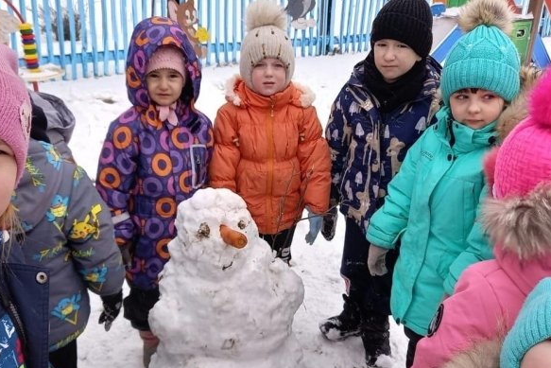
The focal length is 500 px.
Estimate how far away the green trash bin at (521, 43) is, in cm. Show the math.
Endpoints: (525, 16), (521, 64)
Real size ≈ 30.1 cm
Apparent size = sqrt((525 - 521)^2 + (64 - 16)^2) = 48 px
Depth = focal length * real size / apparent size = 500 * 30.1 / 48 = 313.5 cm
